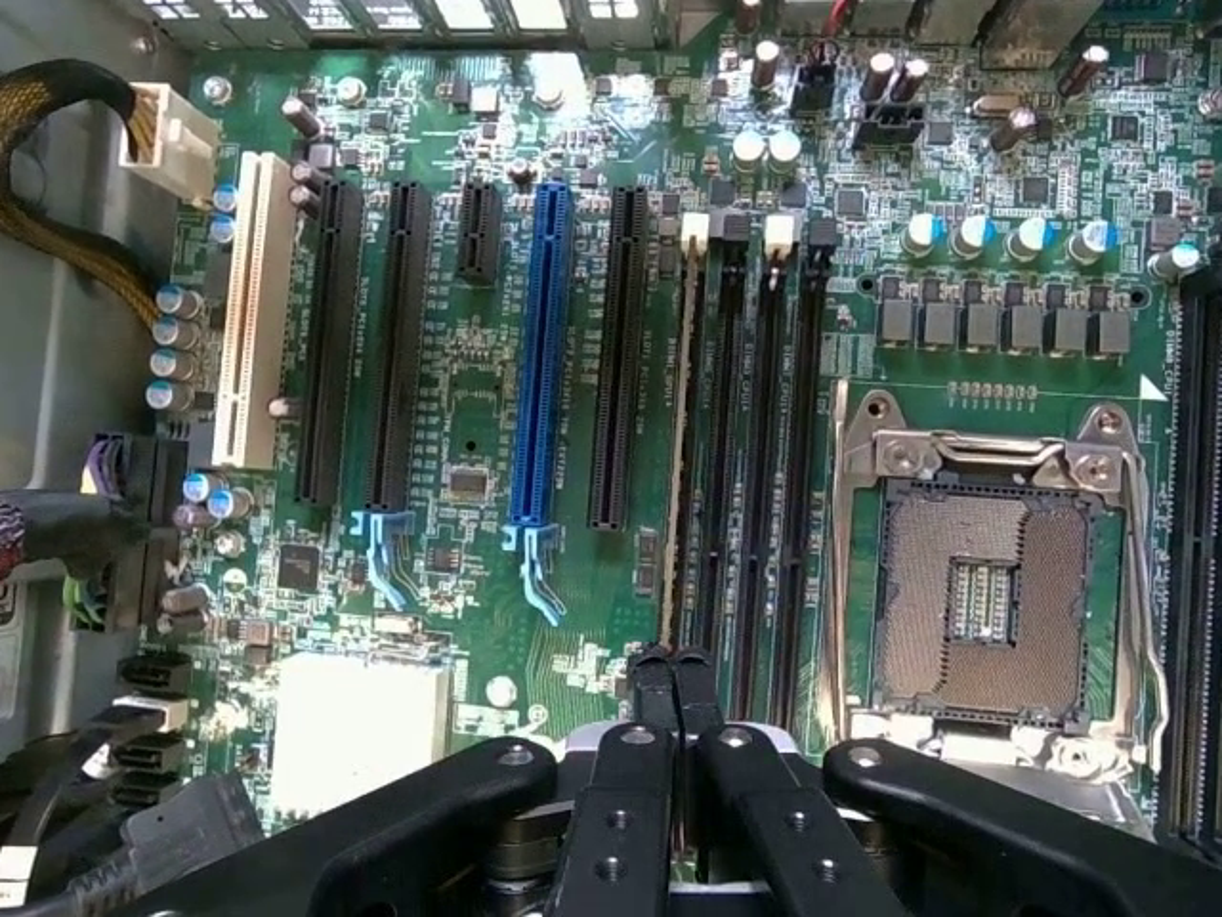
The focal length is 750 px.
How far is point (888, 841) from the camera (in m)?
0.10
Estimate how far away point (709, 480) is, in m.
0.19
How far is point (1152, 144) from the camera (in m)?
0.19
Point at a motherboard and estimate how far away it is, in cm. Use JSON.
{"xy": [753, 344], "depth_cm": 19.6}
